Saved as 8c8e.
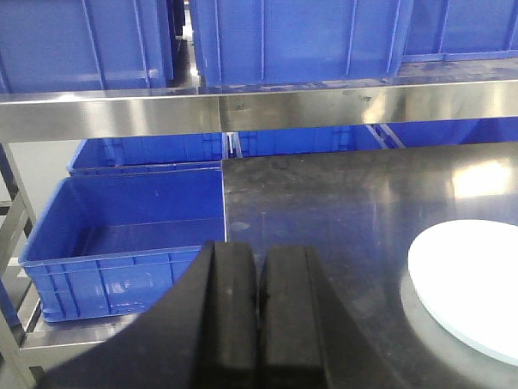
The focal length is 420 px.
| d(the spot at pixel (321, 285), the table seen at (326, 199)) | 45.9 centimeters |
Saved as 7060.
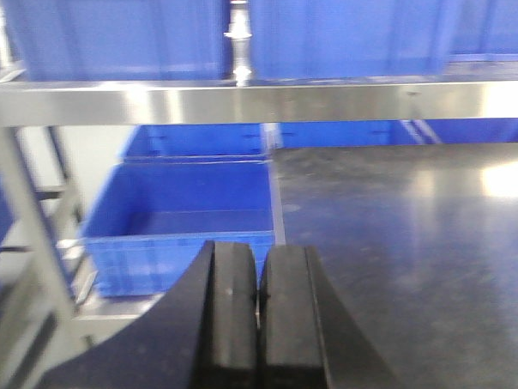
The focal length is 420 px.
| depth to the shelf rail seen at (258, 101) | 64.8 centimeters |
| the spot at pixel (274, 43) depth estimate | 66.1 centimeters |
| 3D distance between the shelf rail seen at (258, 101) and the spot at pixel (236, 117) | 4.4 centimeters |
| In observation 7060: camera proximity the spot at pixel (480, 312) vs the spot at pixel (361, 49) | the spot at pixel (480, 312) |
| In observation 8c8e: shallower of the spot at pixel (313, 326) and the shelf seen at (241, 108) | the spot at pixel (313, 326) |
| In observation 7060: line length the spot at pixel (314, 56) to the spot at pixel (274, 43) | 6.8 centimeters |
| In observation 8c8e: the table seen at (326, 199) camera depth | 54.9 centimeters |
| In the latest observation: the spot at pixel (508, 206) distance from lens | 54.3 centimeters |
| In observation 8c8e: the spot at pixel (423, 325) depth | 38.6 centimeters |
